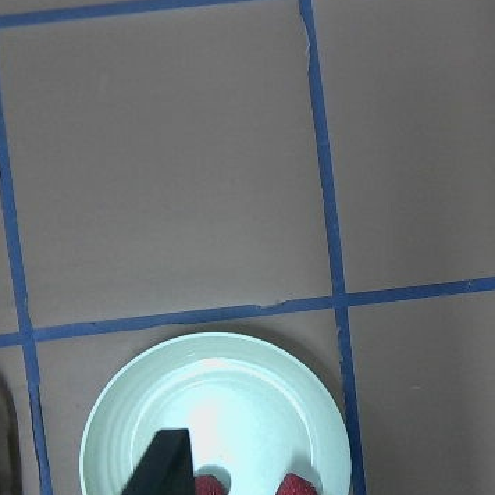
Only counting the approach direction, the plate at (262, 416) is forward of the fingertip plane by 31 cm.
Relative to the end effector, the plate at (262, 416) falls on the left.
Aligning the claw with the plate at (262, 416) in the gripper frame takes 8 cm left and 12 cm down.
